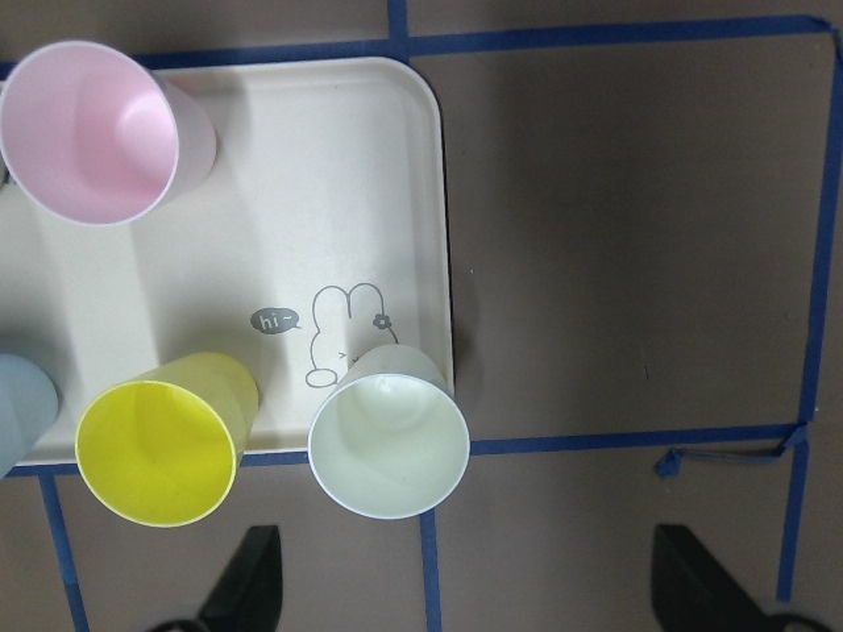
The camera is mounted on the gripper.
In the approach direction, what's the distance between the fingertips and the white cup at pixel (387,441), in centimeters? 19.6 cm
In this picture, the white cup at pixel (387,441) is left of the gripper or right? left
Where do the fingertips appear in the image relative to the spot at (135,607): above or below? above
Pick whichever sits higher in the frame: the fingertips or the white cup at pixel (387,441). the white cup at pixel (387,441)
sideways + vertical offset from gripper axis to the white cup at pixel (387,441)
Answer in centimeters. left by 3.6 cm, then down by 3.8 cm
